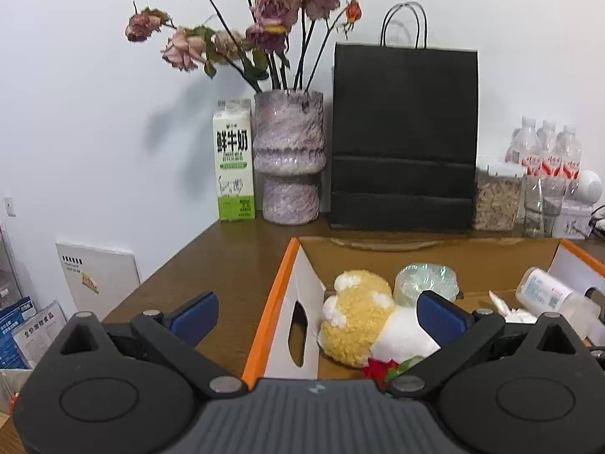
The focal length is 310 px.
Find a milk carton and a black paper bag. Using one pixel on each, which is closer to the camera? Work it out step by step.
Milk carton: pixel (233, 163), depth ≈ 56.6 cm
Black paper bag: pixel (404, 138), depth ≈ 50.0 cm
Comparison: 50.0 < 56.6
Closer to the camera: black paper bag
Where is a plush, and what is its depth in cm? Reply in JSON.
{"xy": [363, 325], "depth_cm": 21.4}
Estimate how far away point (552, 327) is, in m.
0.075
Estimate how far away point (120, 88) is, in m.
0.648
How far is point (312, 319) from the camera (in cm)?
26.2
